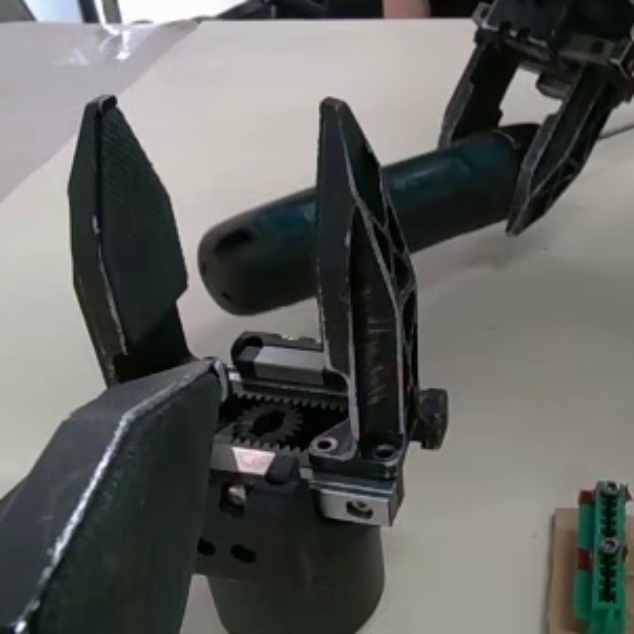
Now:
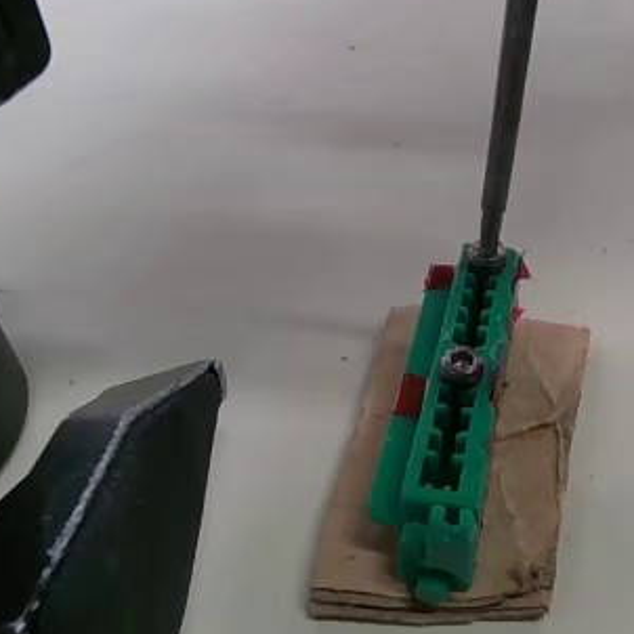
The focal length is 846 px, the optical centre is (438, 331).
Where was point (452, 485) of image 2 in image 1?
[613, 601]
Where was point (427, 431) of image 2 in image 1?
[598, 577]
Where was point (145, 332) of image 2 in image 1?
[429, 523]
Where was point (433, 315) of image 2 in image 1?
[587, 519]
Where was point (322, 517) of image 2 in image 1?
[543, 617]
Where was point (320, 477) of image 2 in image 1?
[537, 598]
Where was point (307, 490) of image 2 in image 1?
[533, 604]
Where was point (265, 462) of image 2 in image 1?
[509, 591]
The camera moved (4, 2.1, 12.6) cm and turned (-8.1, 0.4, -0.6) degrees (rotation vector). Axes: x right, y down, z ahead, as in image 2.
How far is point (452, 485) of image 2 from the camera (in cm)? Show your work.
Match in image 1: (613, 601)
Lens distortion: small
Without the rotation = (613, 601) rotated by (8.1, -0.4, 0.6) degrees = (599, 476)
Shift in x = 599 − 452 = 147 px
Pixels from centre = 599 − 438 = 161 px
Depth = (focal length × move right − pixels from centre × move ahead) / shift = (846 × 4 − 161 × 12.6) / 147 = (3384 − 2028.6) / 147 = 1355.4 / 147 = 9.2 cm
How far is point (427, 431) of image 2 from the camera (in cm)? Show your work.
Match in image 1: (598, 577)
Lens distortion: small
Without the rotation = (598, 577) rotated by (8.1, -0.4, 0.6) degrees = (585, 453)
Shift in x = 585 − 427 = 158 px
Pixels from centre = 585 − 438 = 147 px
Depth = (focal length × move right − pixels from centre × move ahead) / shift = (846 × 4 − 147 × 12.6) / 158 = (3384 − 1852.2) / 158 = 1531.8 / 158 = 9.7 cm
